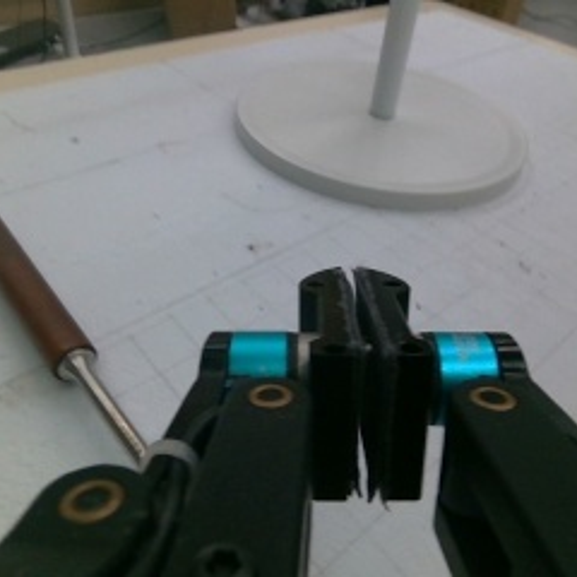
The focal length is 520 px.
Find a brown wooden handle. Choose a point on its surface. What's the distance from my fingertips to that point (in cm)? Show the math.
Where the fingertips would meet: at (342, 323), depth: about 11.4 cm
Brown wooden handle: at (56, 330), depth: about 19.7 cm
Forward = object depth - fingertip depth = 19.7 - 11.4 = 8.3 cm
Right of the fingertips: about -10.1 cm
Down from the fingertips: about 0.8 cm
Straight-line distance = sqrt(forward^2 + right^2 + down^2) = sqrt(8.3^2 + (-10.1)^2 + 0.8^2) = 13.1 cm
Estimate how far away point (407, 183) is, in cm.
31.5
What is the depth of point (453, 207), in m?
0.318
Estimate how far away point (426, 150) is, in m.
0.348
